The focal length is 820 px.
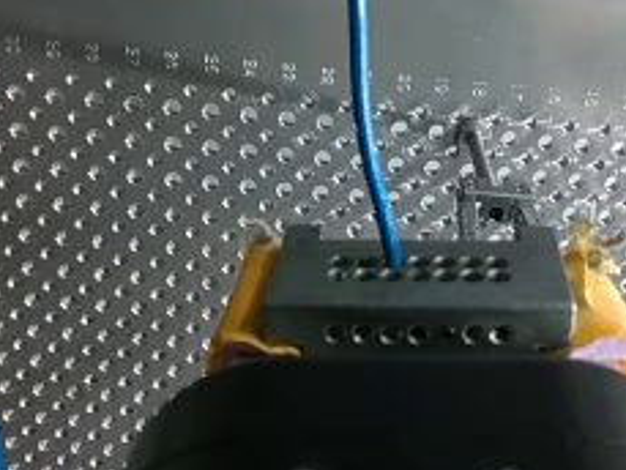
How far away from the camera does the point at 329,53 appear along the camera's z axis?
16.72 inches

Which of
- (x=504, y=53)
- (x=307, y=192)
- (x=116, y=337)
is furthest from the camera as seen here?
(x=116, y=337)

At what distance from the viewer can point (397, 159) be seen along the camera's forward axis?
0.445 m

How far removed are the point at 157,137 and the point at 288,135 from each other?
70 mm

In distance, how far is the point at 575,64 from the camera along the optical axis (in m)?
0.414

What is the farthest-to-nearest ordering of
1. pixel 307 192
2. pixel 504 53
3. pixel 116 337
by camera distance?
pixel 116 337
pixel 307 192
pixel 504 53

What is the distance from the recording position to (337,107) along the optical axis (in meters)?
0.436

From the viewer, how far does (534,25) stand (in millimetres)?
408

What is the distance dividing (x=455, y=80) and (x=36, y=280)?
10.34 inches

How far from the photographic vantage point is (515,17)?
408mm

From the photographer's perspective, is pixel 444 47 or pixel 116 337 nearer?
pixel 444 47

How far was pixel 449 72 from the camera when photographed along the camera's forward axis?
42.3 cm

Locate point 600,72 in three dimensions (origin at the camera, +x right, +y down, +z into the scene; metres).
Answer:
(0.150, -0.085, 0.414)

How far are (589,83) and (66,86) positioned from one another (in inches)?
10.74

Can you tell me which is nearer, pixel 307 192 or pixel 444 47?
pixel 444 47

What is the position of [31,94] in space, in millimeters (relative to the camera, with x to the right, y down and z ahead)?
(-145, -73, 449)

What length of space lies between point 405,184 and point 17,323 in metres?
0.241

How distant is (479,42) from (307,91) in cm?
9.4

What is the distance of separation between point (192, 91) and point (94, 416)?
21.6cm

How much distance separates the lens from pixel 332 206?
18.02 inches

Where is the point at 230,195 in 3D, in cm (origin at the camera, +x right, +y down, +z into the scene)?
(-4.5, -2.2, 46.1)

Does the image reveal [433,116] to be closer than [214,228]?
Yes

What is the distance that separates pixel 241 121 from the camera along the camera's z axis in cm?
44.4
